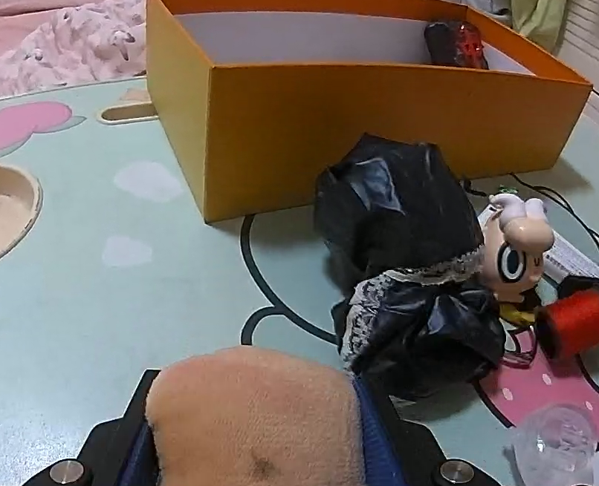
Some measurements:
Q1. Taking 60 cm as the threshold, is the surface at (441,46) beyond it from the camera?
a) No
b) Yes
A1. a)

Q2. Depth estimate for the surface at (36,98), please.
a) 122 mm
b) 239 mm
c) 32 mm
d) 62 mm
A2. b)

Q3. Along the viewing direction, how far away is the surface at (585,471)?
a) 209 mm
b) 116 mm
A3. b)

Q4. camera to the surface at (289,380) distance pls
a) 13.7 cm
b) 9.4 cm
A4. b)

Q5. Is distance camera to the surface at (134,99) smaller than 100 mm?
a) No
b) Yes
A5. a)

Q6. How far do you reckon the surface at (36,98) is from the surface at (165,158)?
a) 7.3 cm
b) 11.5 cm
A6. b)

